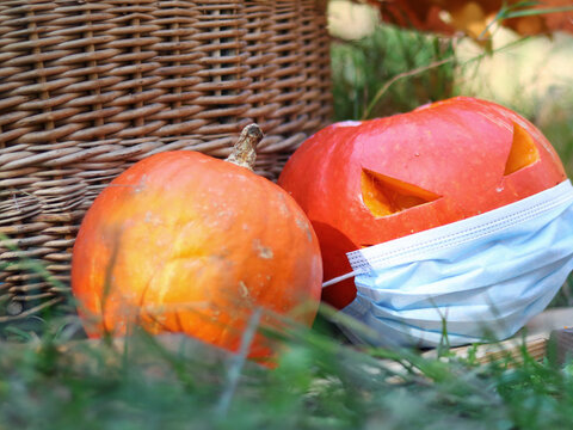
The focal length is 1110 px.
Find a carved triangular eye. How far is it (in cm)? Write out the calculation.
Location: (392, 194)
Opposite edges: (362, 189), (439, 197)
Span in pixels = sqrt((439 - 362)^2 + (197 - 189)^2) = 77 px
True span ≈ 5.0 cm
Depth = focal length * true span / span in pixels = 1110 * 5.0 / 77 = 72.1 cm
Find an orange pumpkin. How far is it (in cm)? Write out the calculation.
Location: (414, 176)
Opposite edges: (302, 207), (543, 137)
Span in pixels = sqrt((543 - 302)^2 + (207 - 137)^2) = 251 px
True span ≈ 16.0 cm
Depth = focal length * true span / span in pixels = 1110 * 16.0 / 251 = 70.8 cm
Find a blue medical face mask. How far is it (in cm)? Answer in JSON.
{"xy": [469, 274], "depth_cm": 68.7}
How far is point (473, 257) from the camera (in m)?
0.695
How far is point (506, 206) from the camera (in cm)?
69.7
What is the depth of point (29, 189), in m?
0.675
